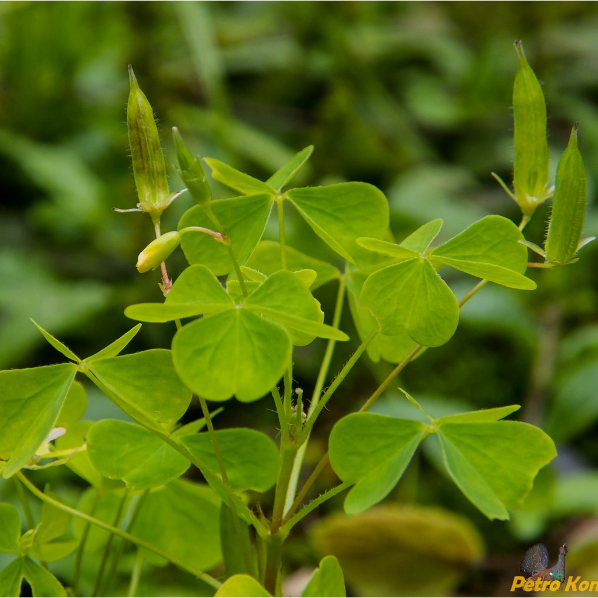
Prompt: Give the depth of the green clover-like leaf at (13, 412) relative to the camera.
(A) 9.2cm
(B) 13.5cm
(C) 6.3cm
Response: A

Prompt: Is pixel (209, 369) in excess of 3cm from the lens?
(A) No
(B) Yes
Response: B

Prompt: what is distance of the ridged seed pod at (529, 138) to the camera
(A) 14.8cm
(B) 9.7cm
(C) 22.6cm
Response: B

